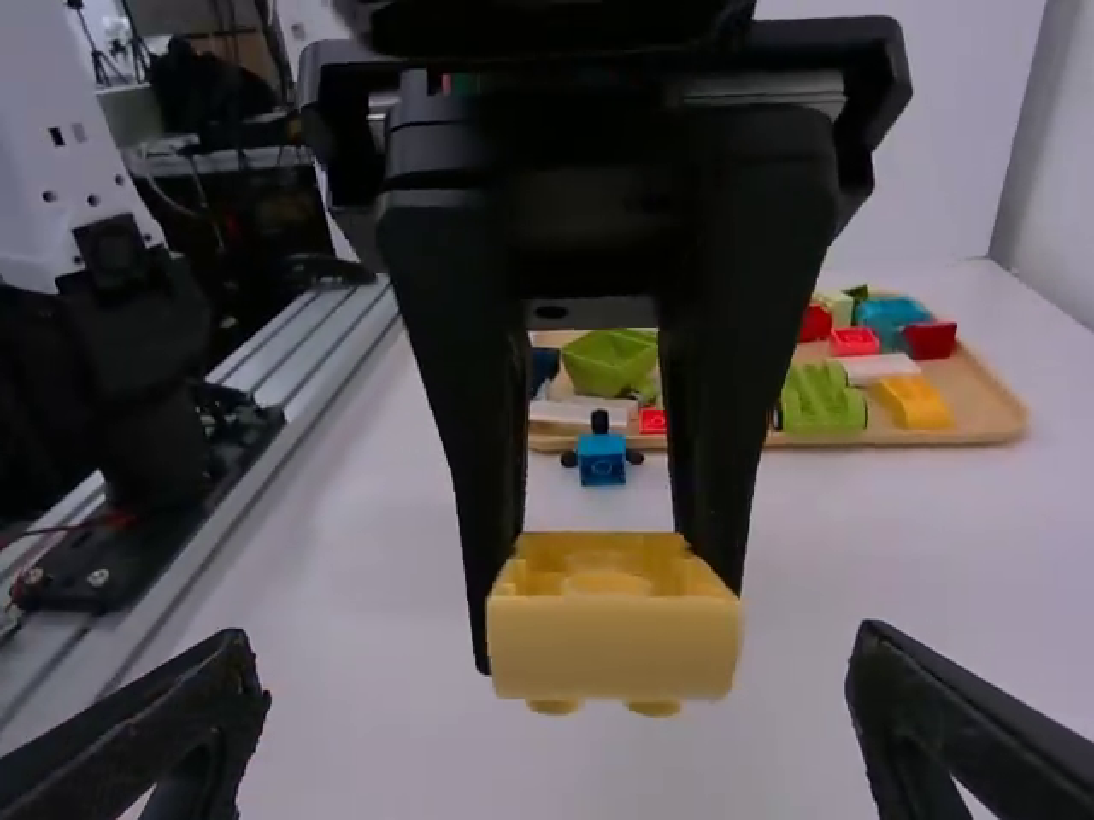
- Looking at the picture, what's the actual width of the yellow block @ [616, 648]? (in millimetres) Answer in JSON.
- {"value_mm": 32}
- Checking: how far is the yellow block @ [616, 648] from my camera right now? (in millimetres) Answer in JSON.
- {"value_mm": 84}
